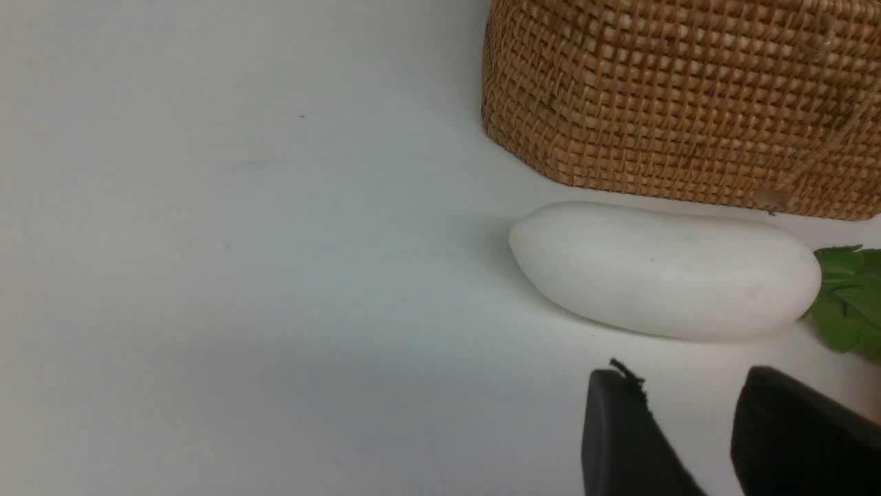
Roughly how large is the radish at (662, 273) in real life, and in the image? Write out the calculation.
True span ~ 12.2 cm
Edges: (514, 256), (818, 291)
Span in the image = sqrt((818 - 514)**2 + (291 - 256)**2) = 306 px
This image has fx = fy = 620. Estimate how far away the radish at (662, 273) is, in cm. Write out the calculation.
Depth = focal length * true span / span in the image = 620 * 12.2 / 306 = 24.7 cm
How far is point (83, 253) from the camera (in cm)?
25.9
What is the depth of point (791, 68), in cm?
28.8
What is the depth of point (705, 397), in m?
0.255
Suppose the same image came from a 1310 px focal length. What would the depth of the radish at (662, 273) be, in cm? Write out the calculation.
Depth = focal length * true span / span in the image = 1310 * 12.2 / 306 = 52.2 cm
